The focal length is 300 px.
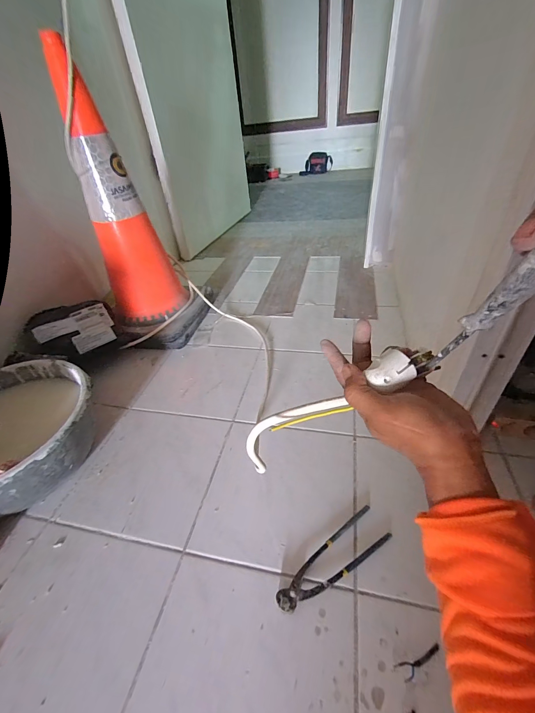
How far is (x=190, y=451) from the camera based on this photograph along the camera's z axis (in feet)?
2.34

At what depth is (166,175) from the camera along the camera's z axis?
4.962 ft

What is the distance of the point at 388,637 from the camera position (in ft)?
1.45

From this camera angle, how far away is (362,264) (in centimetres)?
147.7

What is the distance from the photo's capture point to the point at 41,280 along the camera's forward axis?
1.08m

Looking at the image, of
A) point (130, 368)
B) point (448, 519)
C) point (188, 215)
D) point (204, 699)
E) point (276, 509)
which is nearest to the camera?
point (448, 519)

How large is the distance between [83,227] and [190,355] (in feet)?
2.04

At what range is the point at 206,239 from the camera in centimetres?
236.7

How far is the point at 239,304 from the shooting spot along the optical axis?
48.82 inches

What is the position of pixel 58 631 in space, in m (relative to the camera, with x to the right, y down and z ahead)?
(-0.331, 0.435, 0.479)

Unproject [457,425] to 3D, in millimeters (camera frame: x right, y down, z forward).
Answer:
(150, 55, 238)

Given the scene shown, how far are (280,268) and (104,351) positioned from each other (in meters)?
0.90

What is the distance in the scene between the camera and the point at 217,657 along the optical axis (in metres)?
0.44

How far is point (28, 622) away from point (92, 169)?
101.9cm

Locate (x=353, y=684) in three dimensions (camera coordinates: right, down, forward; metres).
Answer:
(0.114, 0.438, 0.404)

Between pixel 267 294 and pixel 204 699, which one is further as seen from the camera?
pixel 267 294

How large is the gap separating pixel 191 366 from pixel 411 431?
0.81 m

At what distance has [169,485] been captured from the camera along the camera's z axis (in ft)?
2.14

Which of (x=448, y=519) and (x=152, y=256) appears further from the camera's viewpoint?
(x=152, y=256)

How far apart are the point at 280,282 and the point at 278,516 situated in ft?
3.38

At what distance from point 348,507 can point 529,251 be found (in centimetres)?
54.0

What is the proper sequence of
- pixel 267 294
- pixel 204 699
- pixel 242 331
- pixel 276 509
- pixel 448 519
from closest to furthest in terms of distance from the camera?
pixel 448 519
pixel 204 699
pixel 276 509
pixel 242 331
pixel 267 294

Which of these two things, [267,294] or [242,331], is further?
[267,294]
